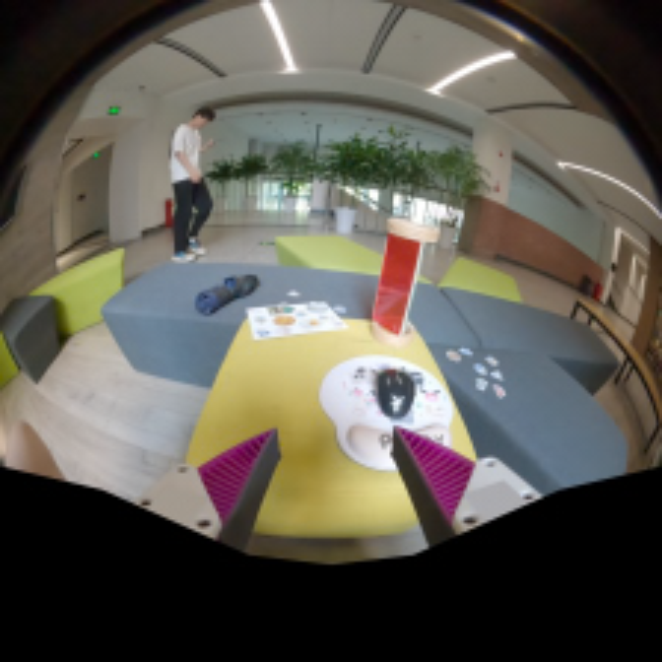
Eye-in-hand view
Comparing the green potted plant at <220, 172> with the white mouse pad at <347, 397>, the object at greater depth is the green potted plant.
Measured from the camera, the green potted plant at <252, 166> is 5149 mm away.
